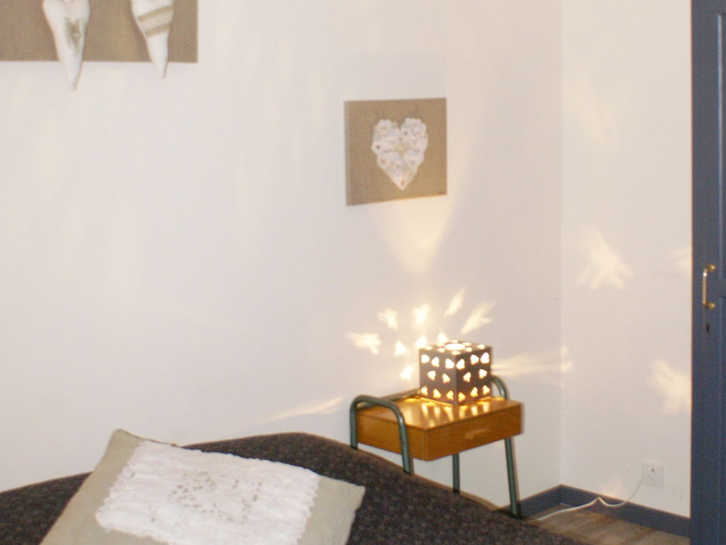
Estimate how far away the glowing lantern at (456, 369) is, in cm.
374.4
